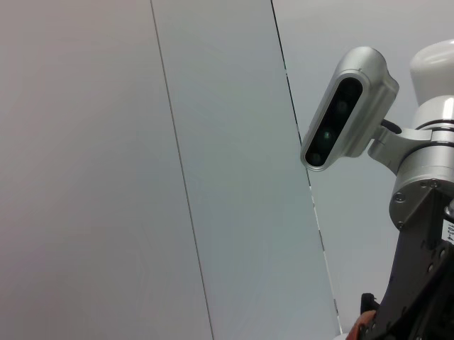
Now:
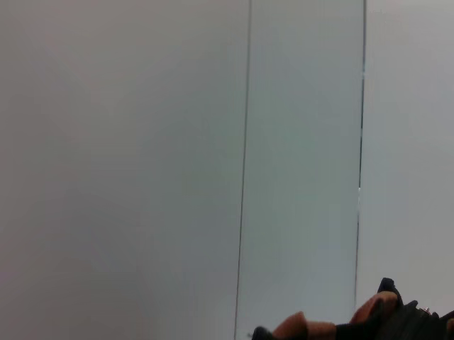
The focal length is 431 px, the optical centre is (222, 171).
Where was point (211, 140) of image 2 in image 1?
[148, 190]
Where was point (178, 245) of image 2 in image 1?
[137, 310]
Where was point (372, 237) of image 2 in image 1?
[337, 240]
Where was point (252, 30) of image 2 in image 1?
[166, 69]
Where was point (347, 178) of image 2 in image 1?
[298, 189]
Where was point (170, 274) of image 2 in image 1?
out of view
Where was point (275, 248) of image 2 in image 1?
[243, 280]
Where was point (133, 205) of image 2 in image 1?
[76, 282]
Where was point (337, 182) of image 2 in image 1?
[289, 195]
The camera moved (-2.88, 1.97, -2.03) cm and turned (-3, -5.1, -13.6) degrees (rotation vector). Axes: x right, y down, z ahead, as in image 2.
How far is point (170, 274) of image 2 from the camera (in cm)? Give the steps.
Match in image 1: out of view, so can't triangulate
Depth ≈ 52.3 cm
